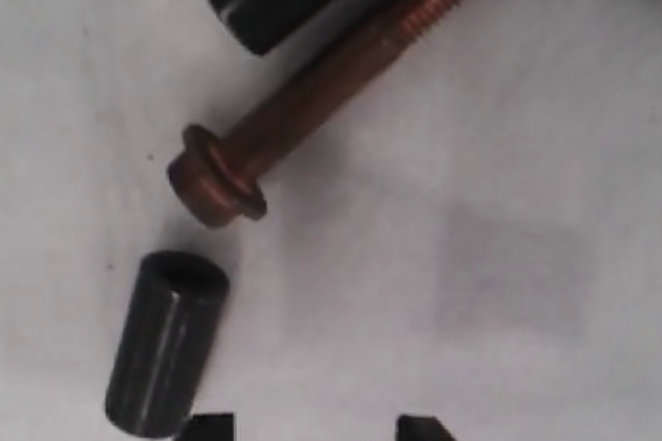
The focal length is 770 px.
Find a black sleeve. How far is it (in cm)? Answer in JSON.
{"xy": [168, 341], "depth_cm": 15.1}
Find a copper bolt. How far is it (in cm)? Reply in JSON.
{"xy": [338, 72], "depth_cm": 13.1}
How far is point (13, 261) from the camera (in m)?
0.172
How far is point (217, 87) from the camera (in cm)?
15.1
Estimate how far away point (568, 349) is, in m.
0.153
